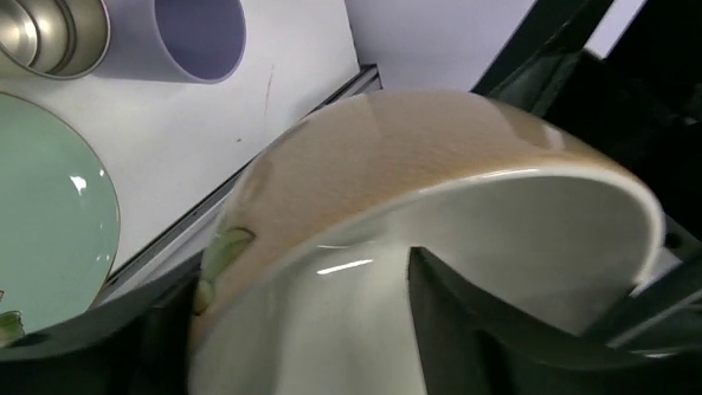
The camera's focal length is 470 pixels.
If the camera panned left, would the small metal cup seen at 34,18's distance from the centre of the view grow?
no

Would the small metal cup seen at 34,18 need a longer hook than the tan cup seen at 306,360 to pull it in to the camera?
yes

Looking through the camera, which side of the small metal cup seen at 34,18 does the tan cup seen at 306,360 sit on, left or right?
right

For a loop over y counting down from height-1 in top-left-origin pixel coordinates, which is reached first, the small metal cup seen at 34,18 or the tan cup seen at 306,360?
the tan cup

If a grayscale depth render shows close things white and distant things black, which would be blacker, the small metal cup seen at 34,18 or the tan cup seen at 306,360?
the small metal cup

